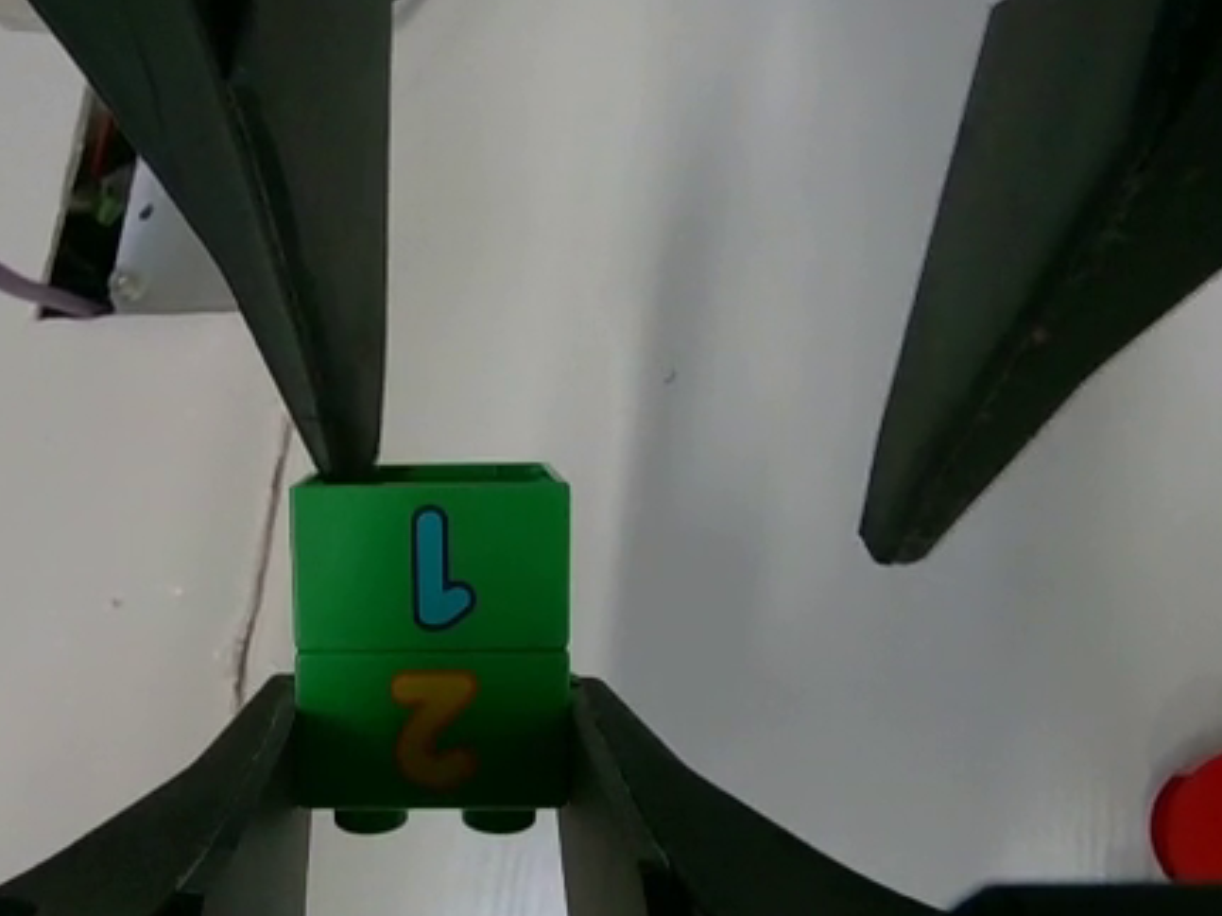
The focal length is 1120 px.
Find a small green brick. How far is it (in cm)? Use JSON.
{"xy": [384, 738], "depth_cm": 13.2}
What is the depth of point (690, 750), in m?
0.307
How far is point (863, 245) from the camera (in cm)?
31.4
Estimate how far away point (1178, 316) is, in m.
0.276
